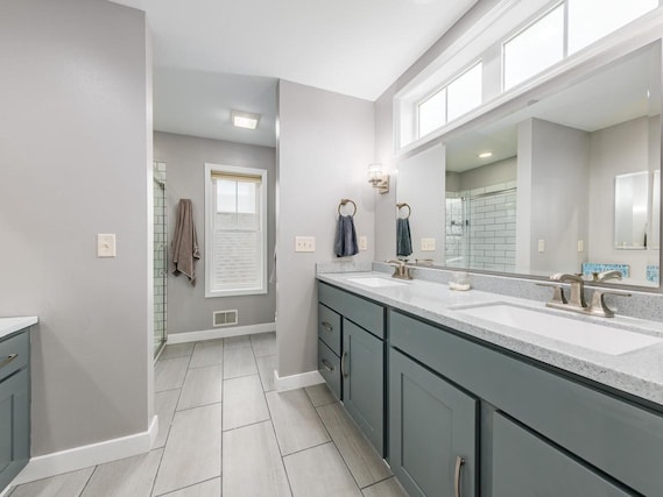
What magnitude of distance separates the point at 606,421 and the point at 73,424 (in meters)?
2.15

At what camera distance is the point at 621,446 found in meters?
0.56

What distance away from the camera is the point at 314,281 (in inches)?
87.1

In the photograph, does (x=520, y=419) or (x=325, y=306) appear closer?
(x=520, y=419)

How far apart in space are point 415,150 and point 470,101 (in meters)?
0.44

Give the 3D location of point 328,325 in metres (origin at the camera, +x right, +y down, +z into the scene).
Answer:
(-0.04, 0.58, 1.98)

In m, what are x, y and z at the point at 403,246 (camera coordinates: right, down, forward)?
(0.57, -0.02, 2.15)

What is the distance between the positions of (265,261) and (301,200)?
154cm

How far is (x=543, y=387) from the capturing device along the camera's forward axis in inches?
27.0

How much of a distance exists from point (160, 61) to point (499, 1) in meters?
2.15

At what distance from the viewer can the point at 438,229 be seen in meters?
1.86

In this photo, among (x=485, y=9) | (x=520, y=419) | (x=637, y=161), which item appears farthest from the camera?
(x=485, y=9)

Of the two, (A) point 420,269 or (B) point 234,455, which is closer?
(B) point 234,455

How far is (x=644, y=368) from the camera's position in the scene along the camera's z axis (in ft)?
1.90

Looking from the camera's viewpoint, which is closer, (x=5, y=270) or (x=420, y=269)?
(x=5, y=270)

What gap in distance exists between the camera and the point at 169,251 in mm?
2965

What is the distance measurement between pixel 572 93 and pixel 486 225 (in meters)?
0.66

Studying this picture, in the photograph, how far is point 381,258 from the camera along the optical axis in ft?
7.84

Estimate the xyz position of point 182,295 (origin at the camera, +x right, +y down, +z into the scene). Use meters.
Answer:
(-1.80, 0.56, 3.03)

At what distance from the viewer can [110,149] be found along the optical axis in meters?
1.38

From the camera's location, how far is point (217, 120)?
2676 mm

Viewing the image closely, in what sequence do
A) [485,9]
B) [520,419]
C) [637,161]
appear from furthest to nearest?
1. [485,9]
2. [637,161]
3. [520,419]

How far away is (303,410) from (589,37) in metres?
2.51
